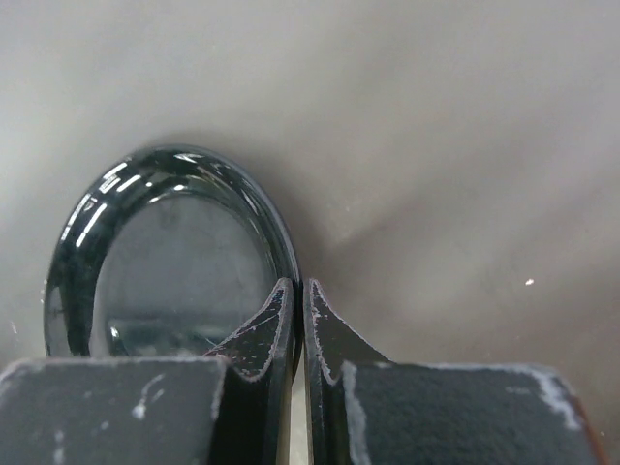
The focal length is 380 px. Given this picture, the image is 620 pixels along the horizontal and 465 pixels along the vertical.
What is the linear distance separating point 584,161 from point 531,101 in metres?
0.031

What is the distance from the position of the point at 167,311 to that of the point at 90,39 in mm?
149

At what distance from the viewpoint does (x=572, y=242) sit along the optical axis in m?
0.148

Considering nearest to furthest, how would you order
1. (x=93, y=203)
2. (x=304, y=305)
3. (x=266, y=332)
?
(x=266, y=332)
(x=304, y=305)
(x=93, y=203)

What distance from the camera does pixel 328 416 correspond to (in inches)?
1.92

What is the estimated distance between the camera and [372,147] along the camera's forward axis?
165mm

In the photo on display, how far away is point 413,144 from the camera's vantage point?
16.1cm

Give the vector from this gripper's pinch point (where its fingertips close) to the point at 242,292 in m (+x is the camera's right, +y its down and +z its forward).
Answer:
(-0.028, 0.006, 0.029)

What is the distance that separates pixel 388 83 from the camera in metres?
0.162

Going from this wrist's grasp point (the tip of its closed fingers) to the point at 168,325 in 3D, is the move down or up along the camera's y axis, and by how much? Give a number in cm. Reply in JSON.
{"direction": "down", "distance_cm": 2.5}

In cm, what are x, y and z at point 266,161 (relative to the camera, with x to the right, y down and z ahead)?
(-2.0, -3.5, 17.8)

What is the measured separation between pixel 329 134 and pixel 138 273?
0.120 m

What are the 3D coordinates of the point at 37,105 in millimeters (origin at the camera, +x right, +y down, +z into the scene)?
(-153, -73, 211)

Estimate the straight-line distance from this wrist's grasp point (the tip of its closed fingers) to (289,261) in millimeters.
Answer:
21

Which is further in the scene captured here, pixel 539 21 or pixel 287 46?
pixel 287 46

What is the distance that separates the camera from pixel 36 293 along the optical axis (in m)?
0.220

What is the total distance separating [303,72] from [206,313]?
122 millimetres

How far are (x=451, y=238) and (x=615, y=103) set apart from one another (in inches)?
3.05

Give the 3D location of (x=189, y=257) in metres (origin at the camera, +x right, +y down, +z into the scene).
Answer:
(-0.059, 0.011, 0.186)

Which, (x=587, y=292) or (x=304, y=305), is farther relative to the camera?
(x=587, y=292)

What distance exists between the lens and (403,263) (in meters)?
0.165

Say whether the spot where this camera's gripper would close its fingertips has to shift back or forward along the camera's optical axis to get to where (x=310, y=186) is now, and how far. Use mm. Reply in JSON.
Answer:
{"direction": "forward", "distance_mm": 24}

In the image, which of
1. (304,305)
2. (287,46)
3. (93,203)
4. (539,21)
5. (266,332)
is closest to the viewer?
(266,332)

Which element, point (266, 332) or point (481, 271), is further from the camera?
point (481, 271)

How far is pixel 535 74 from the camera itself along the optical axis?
0.147 metres

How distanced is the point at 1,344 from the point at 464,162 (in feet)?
0.918

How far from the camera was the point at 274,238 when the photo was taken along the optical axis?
17.0 cm
